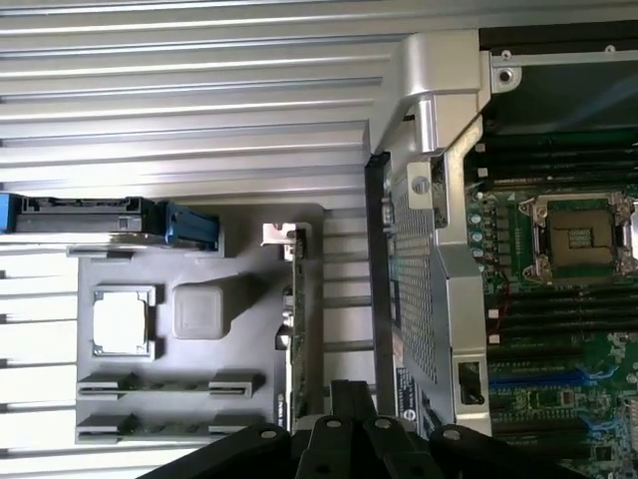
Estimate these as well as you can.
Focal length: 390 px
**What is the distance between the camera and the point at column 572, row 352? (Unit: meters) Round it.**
About 0.33 meters

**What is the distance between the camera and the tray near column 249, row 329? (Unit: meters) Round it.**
About 0.35 meters

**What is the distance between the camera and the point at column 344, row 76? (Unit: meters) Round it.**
About 0.36 meters

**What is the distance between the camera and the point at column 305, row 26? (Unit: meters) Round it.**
About 0.36 meters

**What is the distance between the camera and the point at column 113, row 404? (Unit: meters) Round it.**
About 0.34 meters

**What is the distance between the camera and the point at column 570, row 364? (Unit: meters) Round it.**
About 0.33 meters

